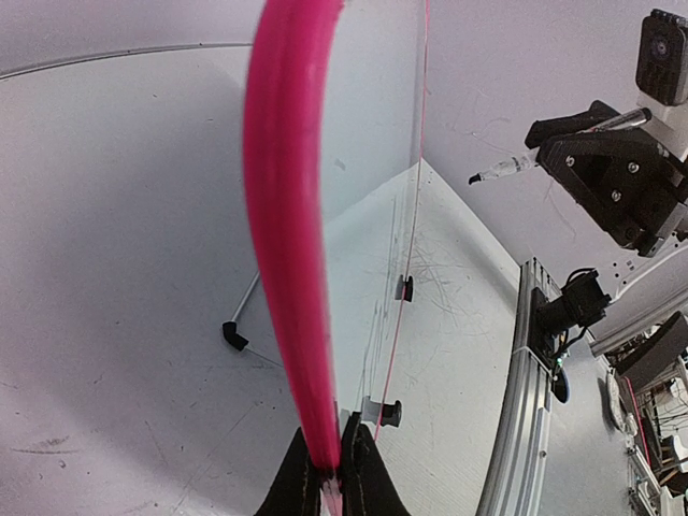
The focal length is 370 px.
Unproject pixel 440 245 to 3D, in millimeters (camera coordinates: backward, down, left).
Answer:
(-564, -9, -167)

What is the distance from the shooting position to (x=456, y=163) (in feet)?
2.436

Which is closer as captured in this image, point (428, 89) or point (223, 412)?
point (223, 412)

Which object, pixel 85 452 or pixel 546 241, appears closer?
pixel 85 452

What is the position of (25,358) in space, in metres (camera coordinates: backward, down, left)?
(-0.176, 0.071, 0.206)

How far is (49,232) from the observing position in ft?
0.761

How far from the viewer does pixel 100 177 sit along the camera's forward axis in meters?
0.286

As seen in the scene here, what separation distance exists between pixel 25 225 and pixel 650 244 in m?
0.446

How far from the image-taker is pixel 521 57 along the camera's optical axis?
58.4cm

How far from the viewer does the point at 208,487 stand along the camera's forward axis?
0.203m

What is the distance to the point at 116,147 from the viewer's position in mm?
314

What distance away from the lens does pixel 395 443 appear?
0.308 m

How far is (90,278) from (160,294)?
0.191 ft

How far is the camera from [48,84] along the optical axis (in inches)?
11.71

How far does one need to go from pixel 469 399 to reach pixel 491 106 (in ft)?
1.838

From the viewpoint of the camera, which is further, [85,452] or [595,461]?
[595,461]

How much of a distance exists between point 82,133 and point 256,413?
31.4 centimetres

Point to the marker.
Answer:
(500,168)
